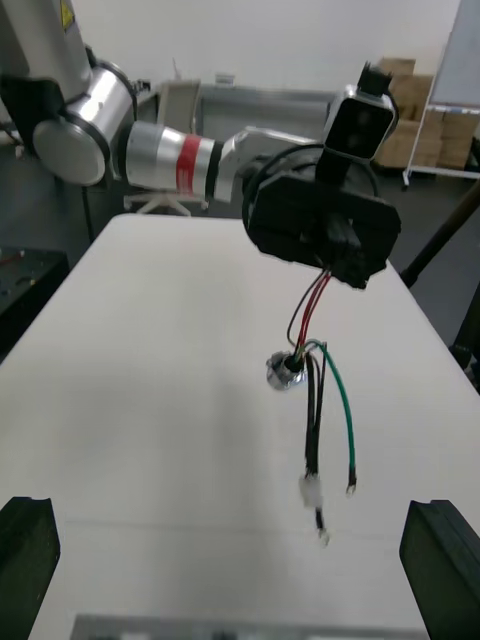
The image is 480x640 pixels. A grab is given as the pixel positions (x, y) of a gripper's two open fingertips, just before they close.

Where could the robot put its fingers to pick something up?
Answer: [[297, 511], [331, 507]]

